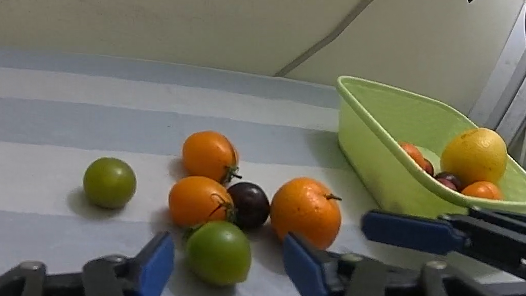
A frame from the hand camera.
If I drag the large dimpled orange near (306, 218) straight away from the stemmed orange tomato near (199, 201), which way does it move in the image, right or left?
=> right
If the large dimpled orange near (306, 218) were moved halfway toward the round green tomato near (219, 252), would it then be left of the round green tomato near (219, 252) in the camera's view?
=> no
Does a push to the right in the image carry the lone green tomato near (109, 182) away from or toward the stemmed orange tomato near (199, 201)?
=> toward
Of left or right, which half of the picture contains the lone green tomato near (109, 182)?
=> left
